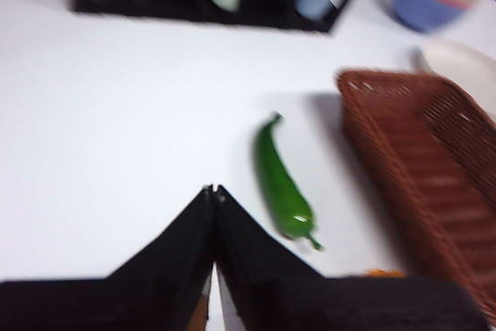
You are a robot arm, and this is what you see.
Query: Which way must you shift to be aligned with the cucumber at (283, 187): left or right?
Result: right
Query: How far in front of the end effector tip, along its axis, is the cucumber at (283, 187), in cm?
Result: 21.0 cm
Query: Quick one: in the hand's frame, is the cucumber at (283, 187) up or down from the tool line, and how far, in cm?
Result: 11.9 cm down
